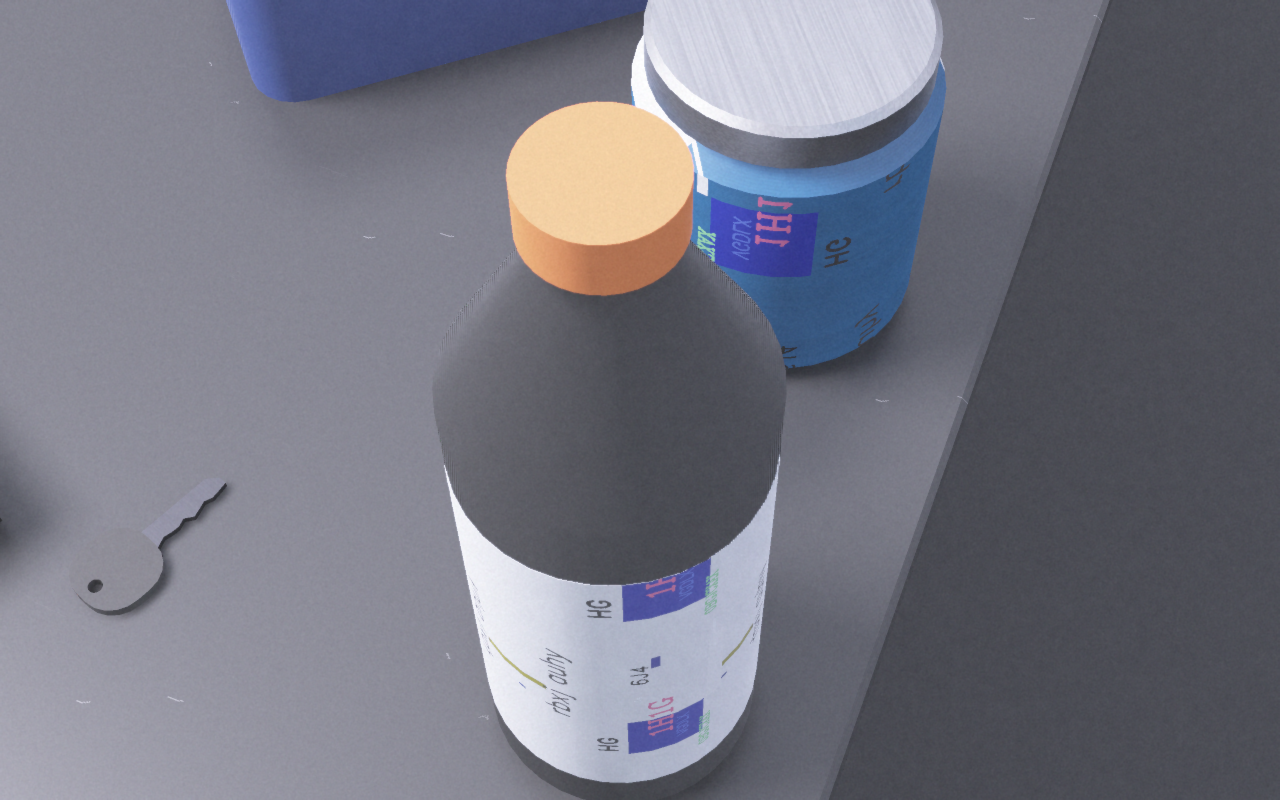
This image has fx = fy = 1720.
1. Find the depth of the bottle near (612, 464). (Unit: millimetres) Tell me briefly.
Looks like 298mm.
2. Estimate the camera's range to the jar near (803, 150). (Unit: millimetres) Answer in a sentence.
It's 411mm away.
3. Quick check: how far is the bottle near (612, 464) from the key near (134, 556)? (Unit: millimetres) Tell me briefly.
Close to 206mm.
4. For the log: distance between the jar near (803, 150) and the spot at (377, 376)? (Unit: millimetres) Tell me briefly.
Close to 149mm.
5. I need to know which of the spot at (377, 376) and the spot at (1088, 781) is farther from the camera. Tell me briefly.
The spot at (1088, 781).
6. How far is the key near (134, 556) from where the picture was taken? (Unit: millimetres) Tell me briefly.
About 456mm from the camera.
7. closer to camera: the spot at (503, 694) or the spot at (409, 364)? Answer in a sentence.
The spot at (503, 694) is the nearer one.
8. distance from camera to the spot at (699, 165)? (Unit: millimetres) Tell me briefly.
Close to 425mm.
